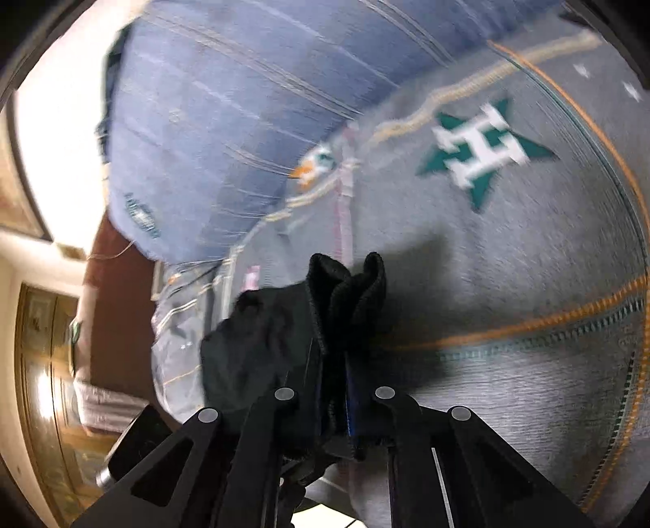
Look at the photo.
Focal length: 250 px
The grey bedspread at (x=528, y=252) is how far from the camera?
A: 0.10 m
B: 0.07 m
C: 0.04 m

A

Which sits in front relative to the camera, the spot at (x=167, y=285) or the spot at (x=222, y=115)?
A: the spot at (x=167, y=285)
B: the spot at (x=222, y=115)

B

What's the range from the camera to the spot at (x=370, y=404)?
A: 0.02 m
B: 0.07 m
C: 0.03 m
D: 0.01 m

B

